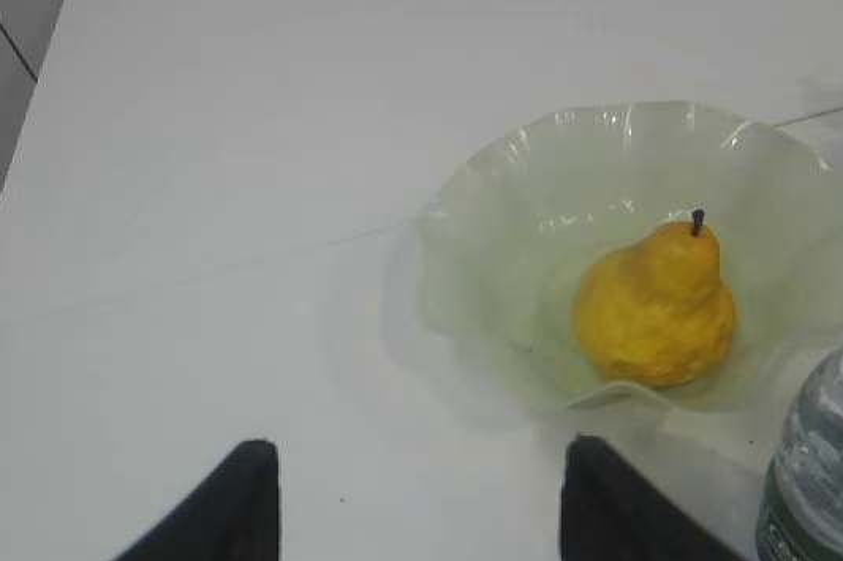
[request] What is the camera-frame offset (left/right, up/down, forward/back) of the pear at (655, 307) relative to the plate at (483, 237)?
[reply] Right: 6.6 cm / down: 3.8 cm / back: 10.2 cm
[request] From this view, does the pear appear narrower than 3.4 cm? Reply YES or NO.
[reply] NO
